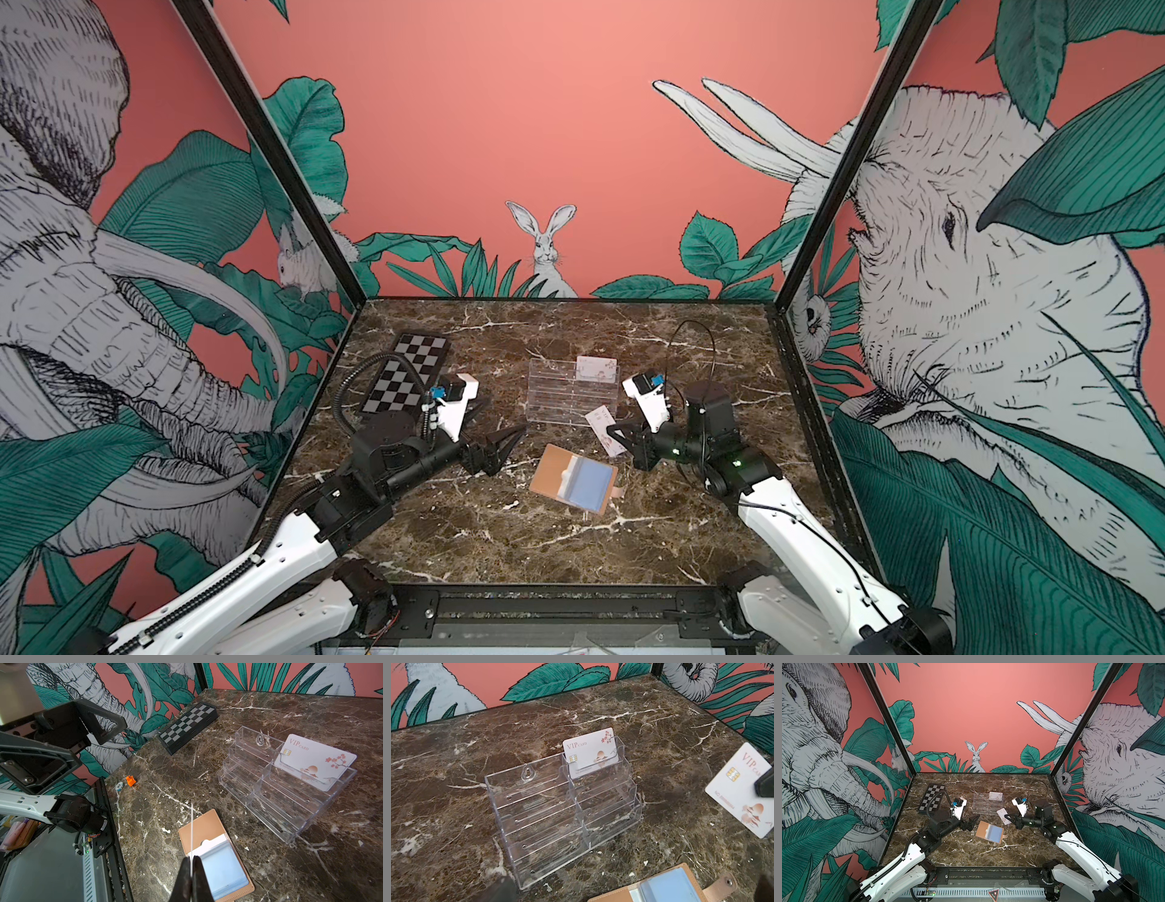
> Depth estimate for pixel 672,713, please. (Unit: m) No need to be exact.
About 0.64 meters.
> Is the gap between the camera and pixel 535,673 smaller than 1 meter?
Yes.
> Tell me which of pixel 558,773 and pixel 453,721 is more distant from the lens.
It would be pixel 453,721.
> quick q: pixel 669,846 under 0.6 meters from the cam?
Yes.
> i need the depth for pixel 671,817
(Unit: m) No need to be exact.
0.43 meters or so.
